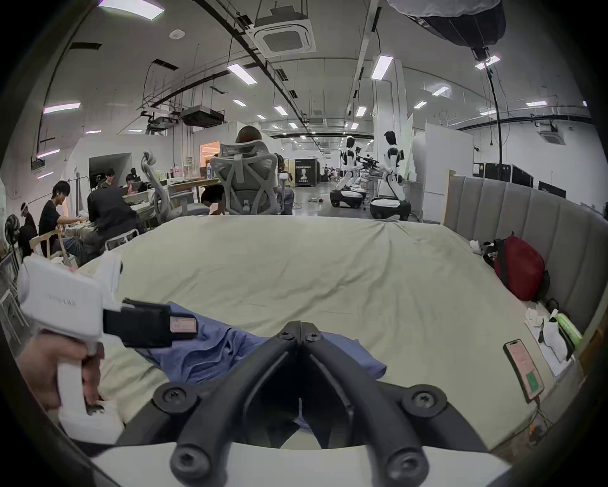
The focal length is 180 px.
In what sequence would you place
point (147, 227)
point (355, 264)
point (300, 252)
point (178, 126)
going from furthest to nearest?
point (178, 126) > point (147, 227) > point (300, 252) > point (355, 264)

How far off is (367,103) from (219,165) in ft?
22.350

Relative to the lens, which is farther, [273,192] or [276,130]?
[276,130]

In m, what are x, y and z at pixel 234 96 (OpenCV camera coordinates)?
(-2.860, -6.006, 5.406)

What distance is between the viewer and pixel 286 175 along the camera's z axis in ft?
5.555

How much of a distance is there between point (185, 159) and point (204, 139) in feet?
3.758

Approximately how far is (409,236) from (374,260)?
368 millimetres

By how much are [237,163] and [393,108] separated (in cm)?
581.3

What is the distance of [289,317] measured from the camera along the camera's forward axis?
0.338 metres

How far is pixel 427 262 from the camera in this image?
0.529 metres

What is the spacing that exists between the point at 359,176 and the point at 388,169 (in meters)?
1.224

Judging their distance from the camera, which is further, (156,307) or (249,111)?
(249,111)

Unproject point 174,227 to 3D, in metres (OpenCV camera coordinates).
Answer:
(-0.818, -0.101, 0.952)

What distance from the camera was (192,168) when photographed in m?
2.008

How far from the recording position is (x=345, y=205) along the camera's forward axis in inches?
147.70

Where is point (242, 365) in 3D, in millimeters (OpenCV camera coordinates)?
(-27, 52, 63)

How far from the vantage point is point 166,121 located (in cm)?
437.1

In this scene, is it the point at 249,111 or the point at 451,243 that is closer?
the point at 451,243

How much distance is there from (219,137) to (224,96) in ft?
6.324

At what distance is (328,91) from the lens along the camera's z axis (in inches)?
218.89

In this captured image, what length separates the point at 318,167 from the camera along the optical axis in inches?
271.22

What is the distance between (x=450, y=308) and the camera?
0.322 metres

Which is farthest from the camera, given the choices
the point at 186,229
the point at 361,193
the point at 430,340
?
the point at 361,193
